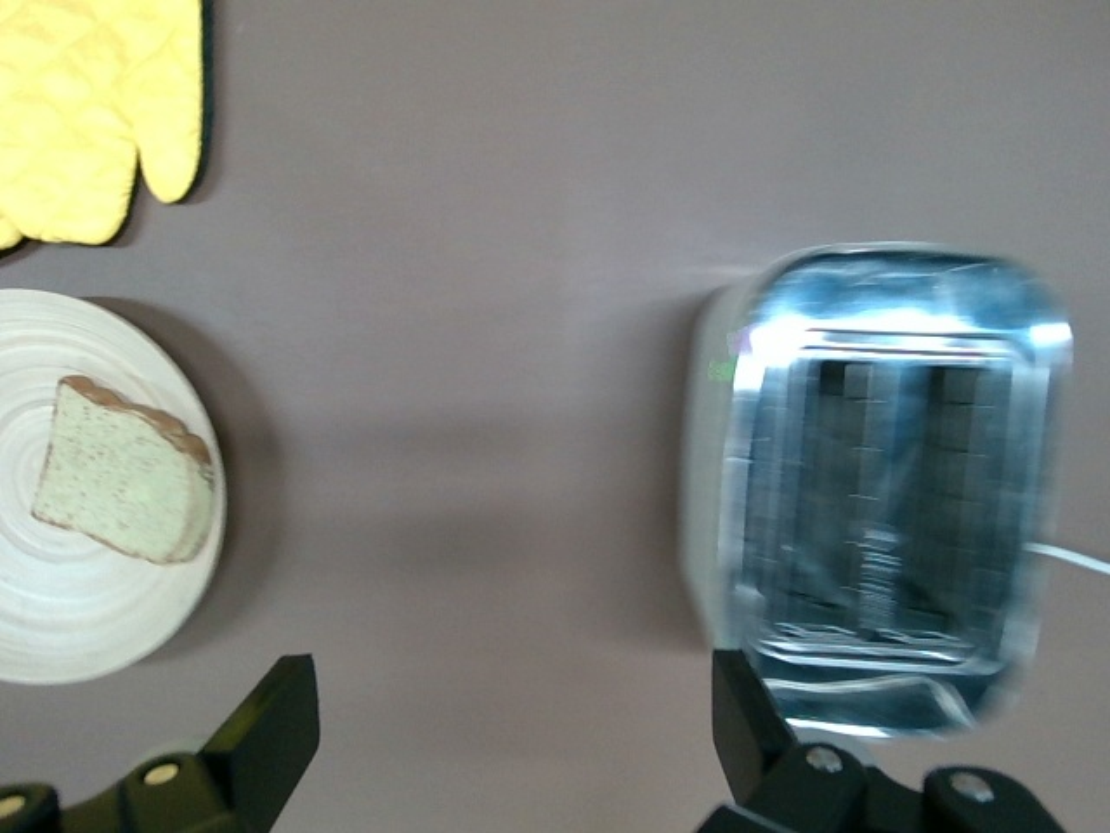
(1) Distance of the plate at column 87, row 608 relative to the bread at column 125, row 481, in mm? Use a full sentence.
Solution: The distance of the bread at column 125, row 481 from the plate at column 87, row 608 is about 134 mm.
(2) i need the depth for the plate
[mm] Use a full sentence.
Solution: Seen from the camera, the plate lies at a depth of 540 mm.
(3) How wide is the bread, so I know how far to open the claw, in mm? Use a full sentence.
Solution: The estimated width of the bread is 132 mm.
